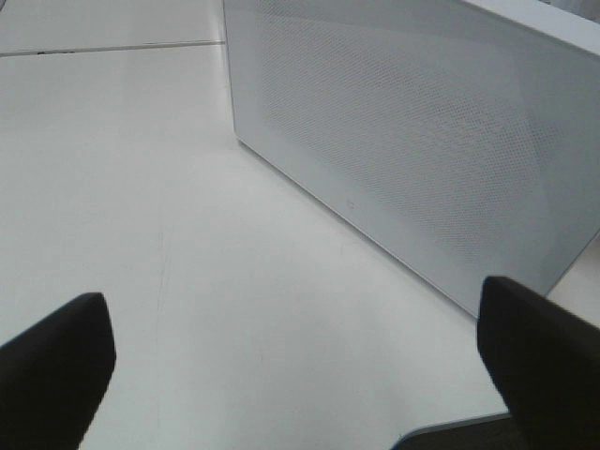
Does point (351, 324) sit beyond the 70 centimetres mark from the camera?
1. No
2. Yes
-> 1
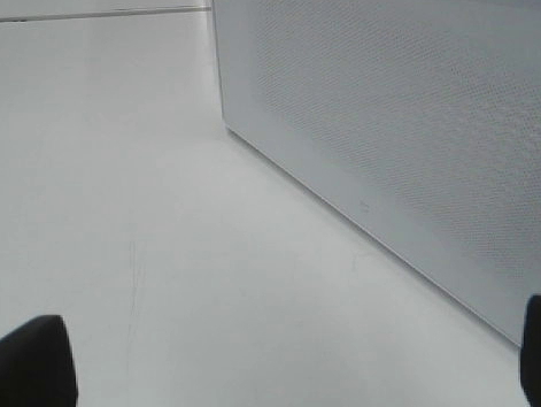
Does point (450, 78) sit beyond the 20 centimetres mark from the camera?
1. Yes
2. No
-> 1
